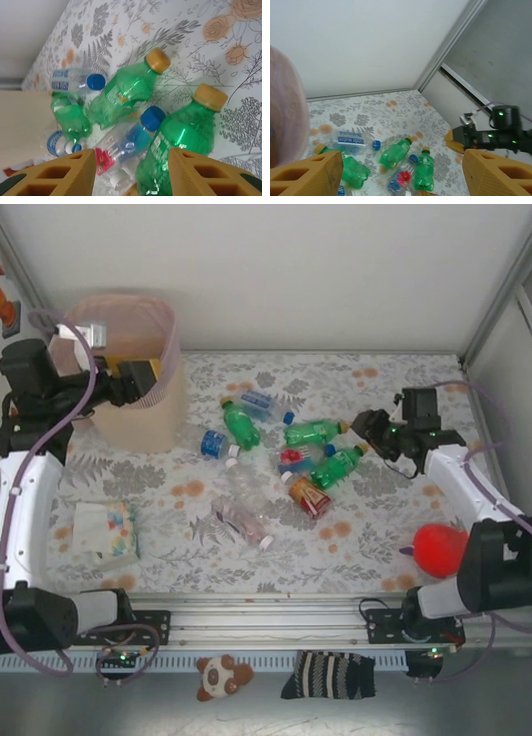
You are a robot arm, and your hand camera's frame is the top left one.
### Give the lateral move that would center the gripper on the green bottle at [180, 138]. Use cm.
right 4.8

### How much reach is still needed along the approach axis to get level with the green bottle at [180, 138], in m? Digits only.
0.057

